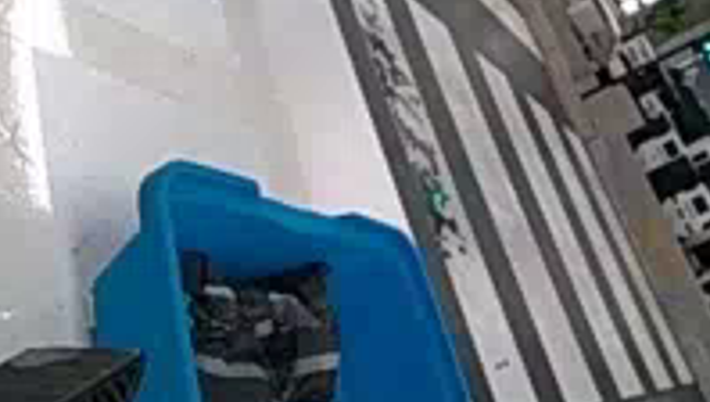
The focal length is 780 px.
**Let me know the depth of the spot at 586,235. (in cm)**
512.5 cm

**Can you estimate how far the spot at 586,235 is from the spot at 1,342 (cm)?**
508.2 cm

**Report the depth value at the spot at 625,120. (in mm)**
7152 mm

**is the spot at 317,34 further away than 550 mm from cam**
yes

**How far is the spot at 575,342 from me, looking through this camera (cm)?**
377.1 cm

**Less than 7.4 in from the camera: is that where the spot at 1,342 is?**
no

